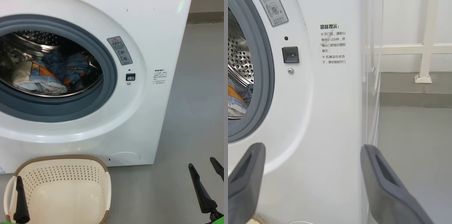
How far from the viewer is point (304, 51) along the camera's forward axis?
0.963 feet

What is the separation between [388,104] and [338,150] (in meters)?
0.73

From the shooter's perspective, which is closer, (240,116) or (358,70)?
(358,70)

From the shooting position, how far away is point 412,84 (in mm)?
1046

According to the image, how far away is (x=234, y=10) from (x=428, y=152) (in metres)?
0.72

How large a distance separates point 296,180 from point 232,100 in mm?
242

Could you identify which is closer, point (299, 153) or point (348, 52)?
point (348, 52)

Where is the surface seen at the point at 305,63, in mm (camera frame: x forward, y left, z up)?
(301, 43, 62)

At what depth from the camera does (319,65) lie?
0.29 m

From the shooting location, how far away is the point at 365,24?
27.2 centimetres

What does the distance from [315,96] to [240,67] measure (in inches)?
17.29

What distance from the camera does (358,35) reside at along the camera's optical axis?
26.2 cm

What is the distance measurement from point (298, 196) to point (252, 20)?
0.29 meters

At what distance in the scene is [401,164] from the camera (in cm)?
75.8

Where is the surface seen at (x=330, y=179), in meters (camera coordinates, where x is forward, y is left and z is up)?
(0.373, 0.014, -0.104)

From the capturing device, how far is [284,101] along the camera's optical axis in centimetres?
33.9

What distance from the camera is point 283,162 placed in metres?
0.38

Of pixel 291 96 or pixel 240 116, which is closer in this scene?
pixel 291 96

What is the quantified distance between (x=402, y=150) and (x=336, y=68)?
23.66 inches

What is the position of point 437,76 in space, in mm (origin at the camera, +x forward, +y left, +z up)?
(1144, -431, 160)

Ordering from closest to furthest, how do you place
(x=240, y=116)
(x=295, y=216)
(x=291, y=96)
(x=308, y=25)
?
(x=308, y=25) → (x=291, y=96) → (x=295, y=216) → (x=240, y=116)

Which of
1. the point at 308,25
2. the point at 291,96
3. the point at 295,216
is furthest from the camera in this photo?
the point at 295,216

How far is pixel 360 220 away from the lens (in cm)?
40.9
